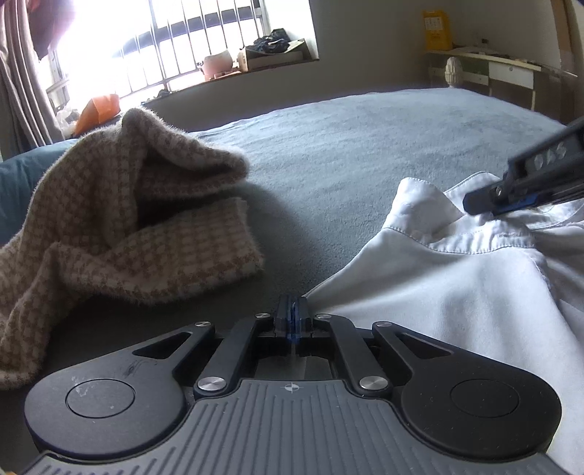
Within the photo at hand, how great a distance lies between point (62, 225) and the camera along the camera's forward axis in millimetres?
188

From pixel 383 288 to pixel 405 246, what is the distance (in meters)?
0.031

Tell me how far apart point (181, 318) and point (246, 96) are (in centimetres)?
129.5

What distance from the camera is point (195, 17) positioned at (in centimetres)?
134.9

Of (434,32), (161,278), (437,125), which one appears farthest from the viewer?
(434,32)

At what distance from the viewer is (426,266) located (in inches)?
5.91

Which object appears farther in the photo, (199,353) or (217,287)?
(217,287)

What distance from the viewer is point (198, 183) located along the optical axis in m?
0.219

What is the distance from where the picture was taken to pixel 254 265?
0.183 metres

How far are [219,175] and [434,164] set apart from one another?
0.772 ft

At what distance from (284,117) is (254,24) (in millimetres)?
1602

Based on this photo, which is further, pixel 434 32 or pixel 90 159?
pixel 434 32

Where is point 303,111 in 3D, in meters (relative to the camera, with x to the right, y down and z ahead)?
(0.023, -0.305, 0.599)

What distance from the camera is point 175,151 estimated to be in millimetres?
186

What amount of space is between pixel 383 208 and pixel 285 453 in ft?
0.691

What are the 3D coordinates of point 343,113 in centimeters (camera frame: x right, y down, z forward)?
(10.5, -26.8, 52.8)

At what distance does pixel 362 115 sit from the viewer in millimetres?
495

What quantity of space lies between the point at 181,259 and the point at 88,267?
7.5cm

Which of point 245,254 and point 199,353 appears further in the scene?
point 245,254

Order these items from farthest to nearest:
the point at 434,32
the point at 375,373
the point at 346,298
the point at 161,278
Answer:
the point at 434,32 → the point at 161,278 → the point at 346,298 → the point at 375,373

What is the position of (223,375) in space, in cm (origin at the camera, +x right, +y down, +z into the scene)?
(-1.9, 3.6, 6.4)

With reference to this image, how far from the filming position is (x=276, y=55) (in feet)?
3.993

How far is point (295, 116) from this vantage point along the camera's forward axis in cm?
58.1
